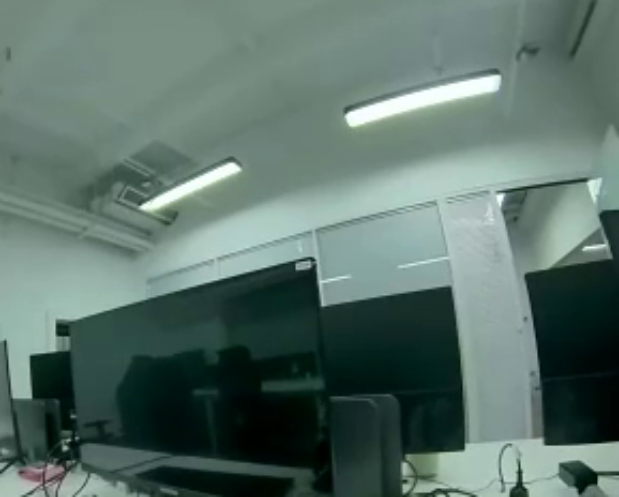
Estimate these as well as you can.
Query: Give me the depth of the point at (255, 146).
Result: 3.65 meters
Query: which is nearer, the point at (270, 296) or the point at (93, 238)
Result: The point at (270, 296)
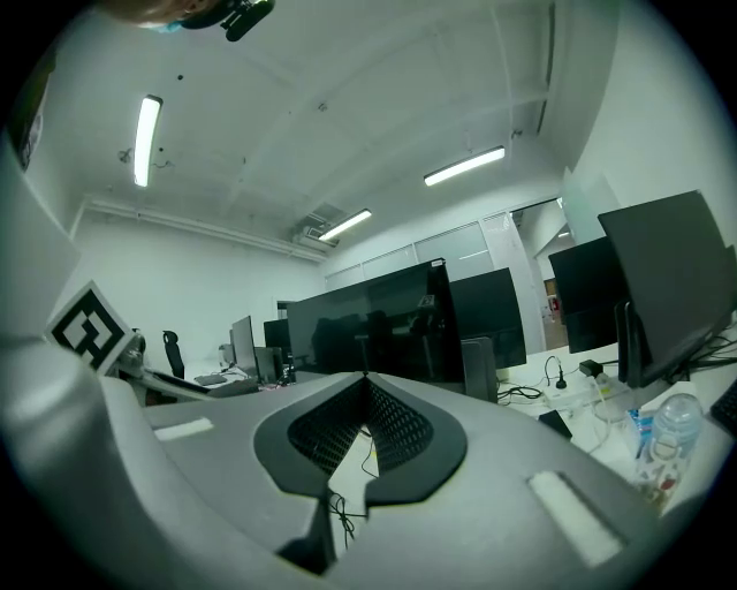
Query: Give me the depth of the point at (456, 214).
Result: 2.50 meters
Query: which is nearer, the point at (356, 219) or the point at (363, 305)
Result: The point at (363, 305)
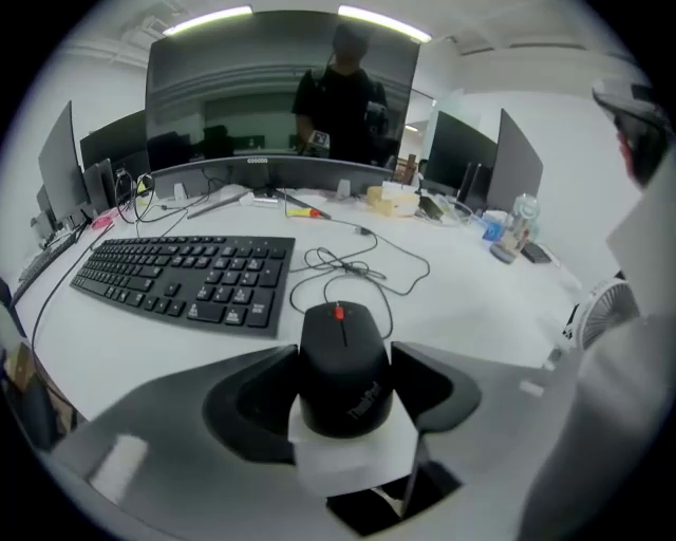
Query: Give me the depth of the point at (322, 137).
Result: 0.27 meters
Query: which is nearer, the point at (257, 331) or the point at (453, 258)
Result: The point at (257, 331)
